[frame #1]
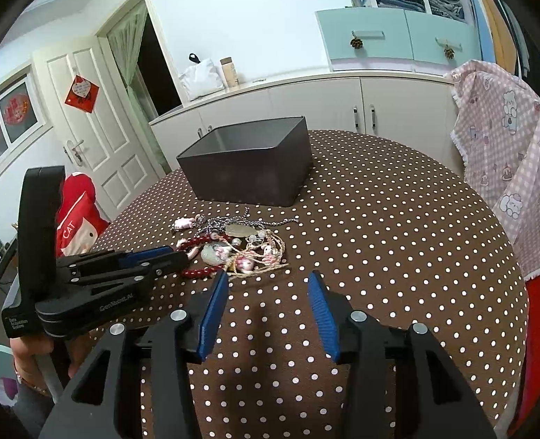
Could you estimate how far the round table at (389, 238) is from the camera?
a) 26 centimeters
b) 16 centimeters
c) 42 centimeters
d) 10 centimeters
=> b
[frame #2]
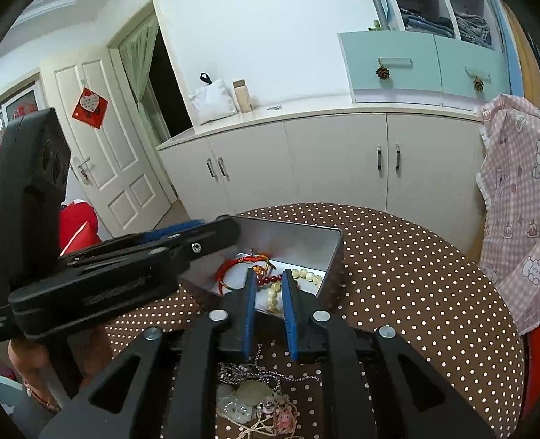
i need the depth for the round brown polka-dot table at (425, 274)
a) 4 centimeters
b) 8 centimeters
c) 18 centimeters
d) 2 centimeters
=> c
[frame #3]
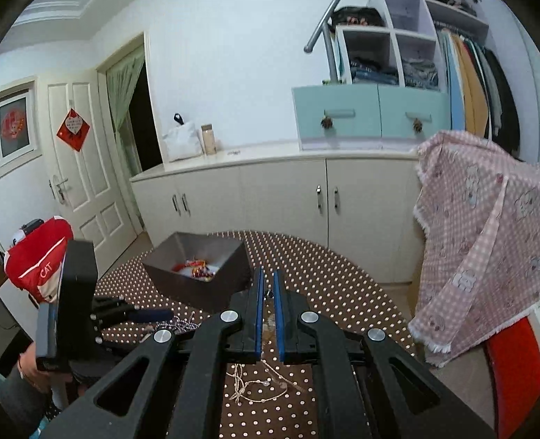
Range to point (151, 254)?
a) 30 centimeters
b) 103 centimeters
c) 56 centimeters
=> a
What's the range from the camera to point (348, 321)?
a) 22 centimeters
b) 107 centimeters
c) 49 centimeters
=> a
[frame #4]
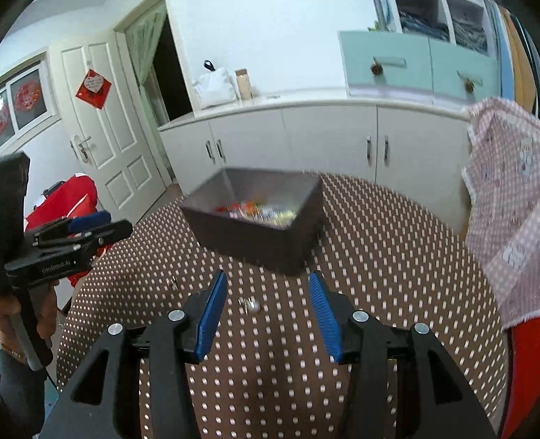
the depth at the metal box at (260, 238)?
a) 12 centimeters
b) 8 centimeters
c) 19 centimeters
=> c
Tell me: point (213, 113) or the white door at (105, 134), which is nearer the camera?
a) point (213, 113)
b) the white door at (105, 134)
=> a
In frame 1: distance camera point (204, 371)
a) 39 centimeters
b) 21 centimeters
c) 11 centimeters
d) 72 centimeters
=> c
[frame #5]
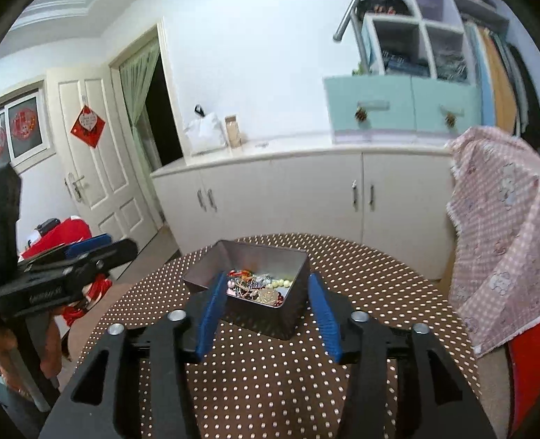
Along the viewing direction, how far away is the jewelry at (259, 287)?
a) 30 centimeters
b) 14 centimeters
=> a
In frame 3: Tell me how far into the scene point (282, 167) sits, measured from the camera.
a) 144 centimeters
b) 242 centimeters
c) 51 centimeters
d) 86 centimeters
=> d
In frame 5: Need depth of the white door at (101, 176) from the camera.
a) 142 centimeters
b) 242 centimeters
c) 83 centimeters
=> a
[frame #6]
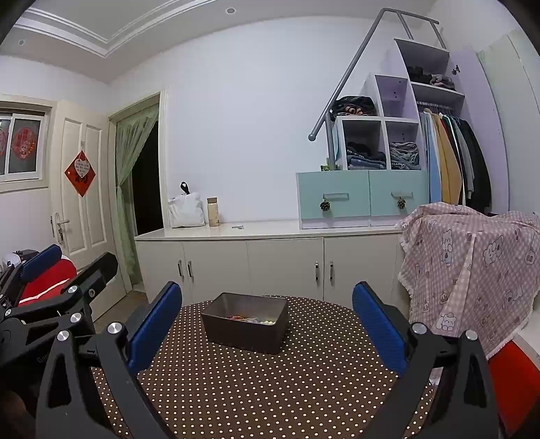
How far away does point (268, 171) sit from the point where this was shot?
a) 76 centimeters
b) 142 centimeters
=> b
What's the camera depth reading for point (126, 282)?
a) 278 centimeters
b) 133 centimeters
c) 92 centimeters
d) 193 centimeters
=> d
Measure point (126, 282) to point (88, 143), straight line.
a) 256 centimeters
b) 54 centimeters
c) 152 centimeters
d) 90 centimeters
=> c
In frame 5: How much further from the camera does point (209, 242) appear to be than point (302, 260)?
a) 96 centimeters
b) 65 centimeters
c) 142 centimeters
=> a
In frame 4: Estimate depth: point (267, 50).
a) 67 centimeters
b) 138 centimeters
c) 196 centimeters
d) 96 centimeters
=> d
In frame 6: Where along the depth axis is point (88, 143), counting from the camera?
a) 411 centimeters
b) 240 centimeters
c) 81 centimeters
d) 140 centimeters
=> d
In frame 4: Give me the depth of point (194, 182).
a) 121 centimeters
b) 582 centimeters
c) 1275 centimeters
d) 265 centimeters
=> a
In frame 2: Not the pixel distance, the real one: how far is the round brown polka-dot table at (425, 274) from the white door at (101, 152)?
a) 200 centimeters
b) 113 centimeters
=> a
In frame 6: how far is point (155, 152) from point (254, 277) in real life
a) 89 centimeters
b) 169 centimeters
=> b
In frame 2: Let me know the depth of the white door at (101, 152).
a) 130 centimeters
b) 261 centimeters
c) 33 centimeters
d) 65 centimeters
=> a
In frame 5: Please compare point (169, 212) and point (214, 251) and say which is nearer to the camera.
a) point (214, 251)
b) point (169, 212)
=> a
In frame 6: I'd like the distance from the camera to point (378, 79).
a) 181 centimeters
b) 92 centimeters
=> b
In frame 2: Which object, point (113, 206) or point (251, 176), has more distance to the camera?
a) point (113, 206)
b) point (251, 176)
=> a
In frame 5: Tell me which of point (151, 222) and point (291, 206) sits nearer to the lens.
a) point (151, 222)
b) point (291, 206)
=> b
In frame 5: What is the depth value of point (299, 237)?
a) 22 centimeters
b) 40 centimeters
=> b
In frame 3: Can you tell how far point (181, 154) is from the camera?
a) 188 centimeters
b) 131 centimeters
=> b
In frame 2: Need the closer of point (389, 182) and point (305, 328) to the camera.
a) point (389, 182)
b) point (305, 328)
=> b
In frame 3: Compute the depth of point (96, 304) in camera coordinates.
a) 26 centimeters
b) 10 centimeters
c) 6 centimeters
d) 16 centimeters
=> d
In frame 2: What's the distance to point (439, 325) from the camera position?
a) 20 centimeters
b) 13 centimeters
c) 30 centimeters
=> b
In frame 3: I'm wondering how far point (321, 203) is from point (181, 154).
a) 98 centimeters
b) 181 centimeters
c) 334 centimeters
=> a
